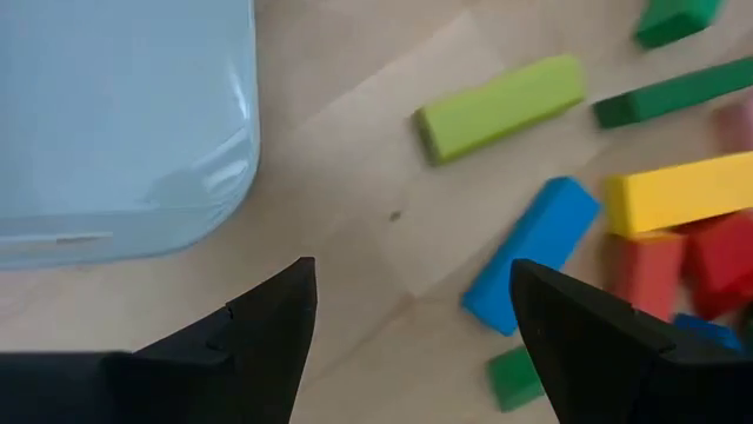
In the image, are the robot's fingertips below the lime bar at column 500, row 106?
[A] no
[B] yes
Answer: [B]
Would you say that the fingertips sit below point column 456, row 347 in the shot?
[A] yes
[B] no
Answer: [B]
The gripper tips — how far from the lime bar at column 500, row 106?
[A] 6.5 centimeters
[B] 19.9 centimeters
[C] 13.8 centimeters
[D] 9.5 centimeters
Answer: [D]
